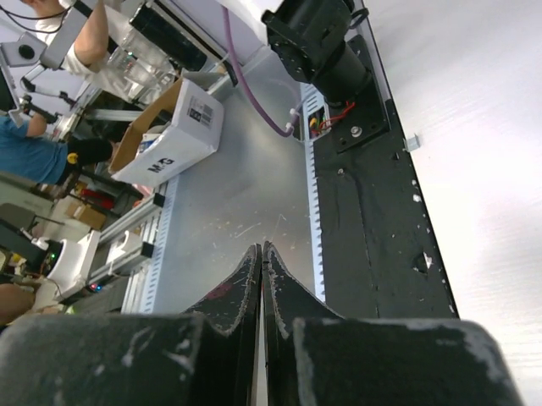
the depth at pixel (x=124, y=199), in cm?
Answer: 343.6
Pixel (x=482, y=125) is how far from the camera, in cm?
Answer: 30.3
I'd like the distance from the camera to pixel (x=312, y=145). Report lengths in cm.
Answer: 45.9
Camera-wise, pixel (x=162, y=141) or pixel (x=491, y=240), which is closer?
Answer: pixel (x=491, y=240)
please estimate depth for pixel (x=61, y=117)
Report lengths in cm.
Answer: 273.4
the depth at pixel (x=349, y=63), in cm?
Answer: 39.6
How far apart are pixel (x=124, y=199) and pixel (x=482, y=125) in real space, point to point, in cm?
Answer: 357.4
